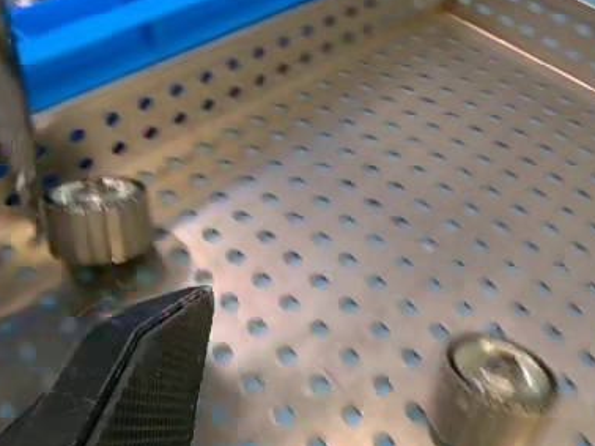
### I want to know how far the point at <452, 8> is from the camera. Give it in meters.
0.370 m

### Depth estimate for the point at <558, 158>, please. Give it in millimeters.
285 mm

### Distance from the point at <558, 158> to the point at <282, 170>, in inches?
5.1 in

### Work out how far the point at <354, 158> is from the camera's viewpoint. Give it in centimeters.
28.1 cm

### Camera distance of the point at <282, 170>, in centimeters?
27.4 cm

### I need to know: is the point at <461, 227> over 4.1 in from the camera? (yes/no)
yes

